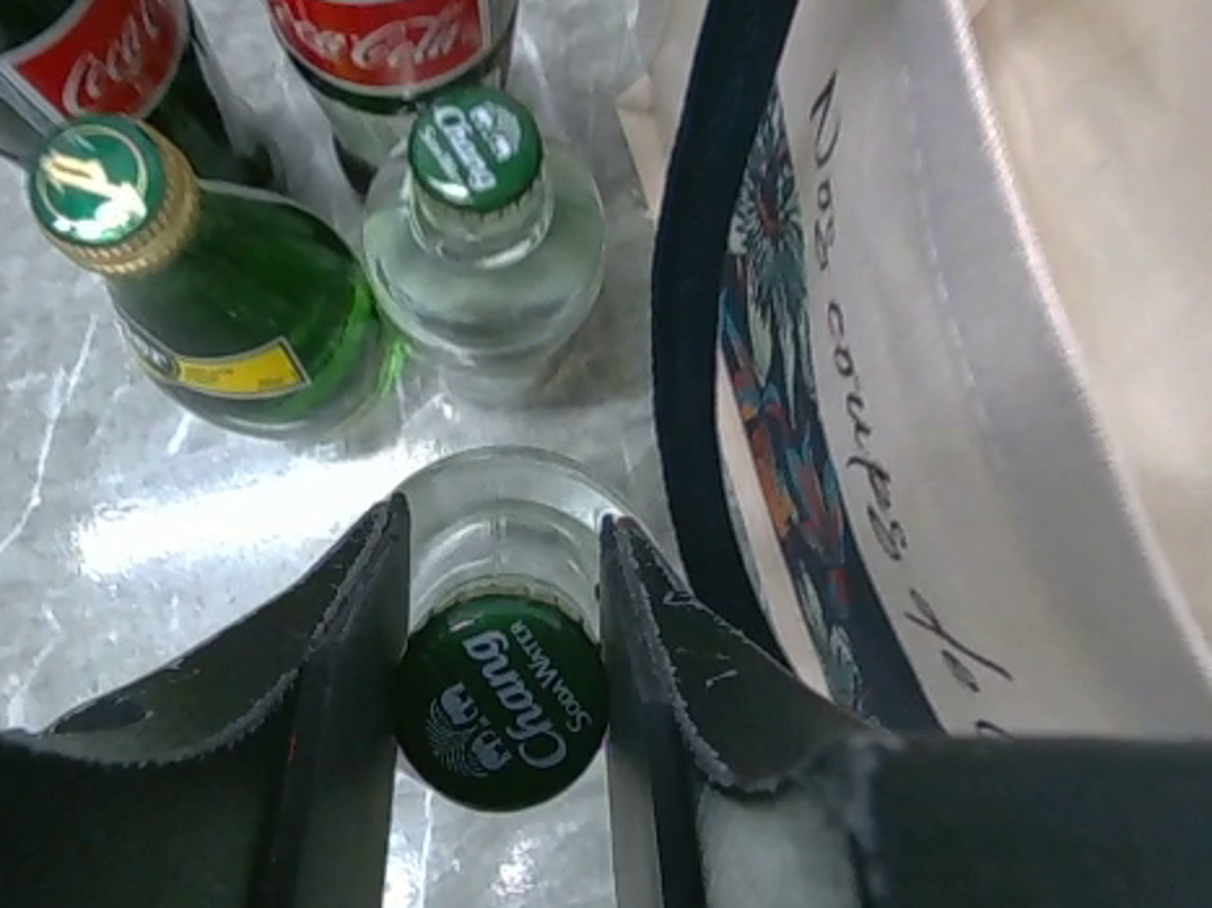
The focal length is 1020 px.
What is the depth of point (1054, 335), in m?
0.112
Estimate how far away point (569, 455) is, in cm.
36.6
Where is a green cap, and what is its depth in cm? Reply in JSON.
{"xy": [499, 699], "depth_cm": 11.9}
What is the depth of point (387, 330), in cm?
31.6
